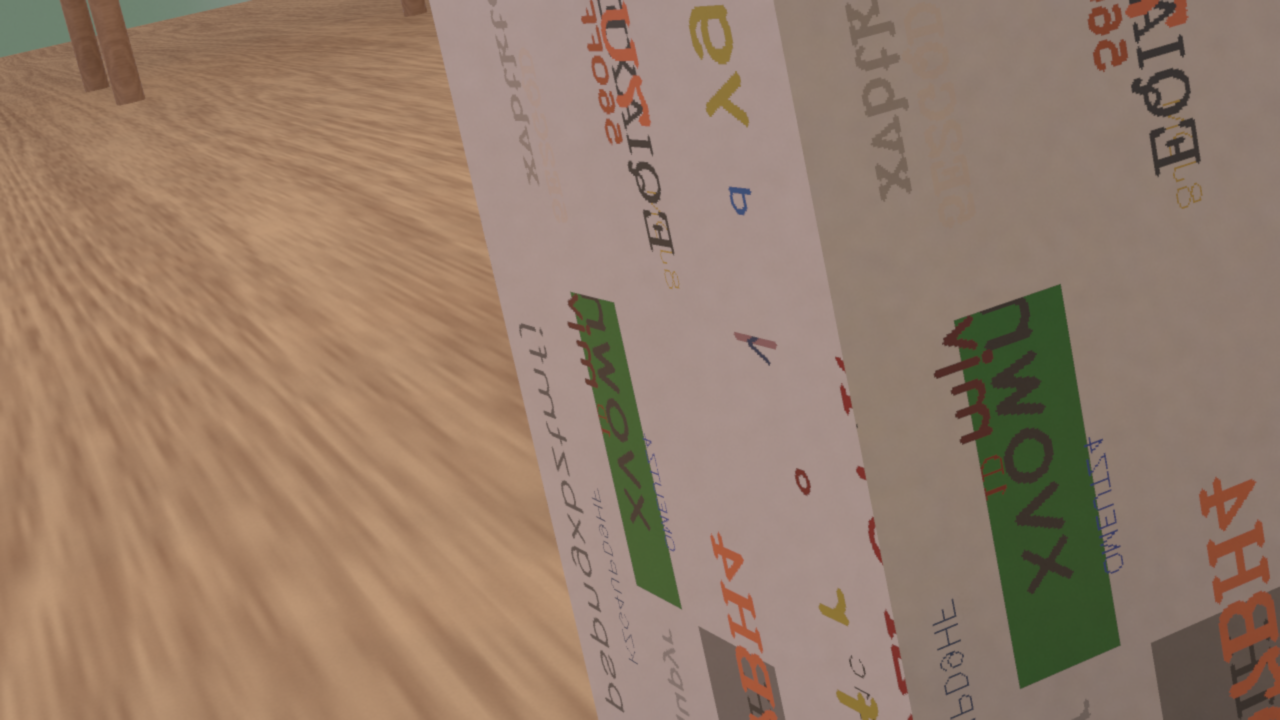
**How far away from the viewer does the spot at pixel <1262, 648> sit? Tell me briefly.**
Its depth is about 0.219 metres.

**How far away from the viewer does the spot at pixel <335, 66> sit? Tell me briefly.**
Its depth is about 1.792 metres.

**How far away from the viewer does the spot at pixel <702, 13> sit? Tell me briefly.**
Its depth is about 0.196 metres.

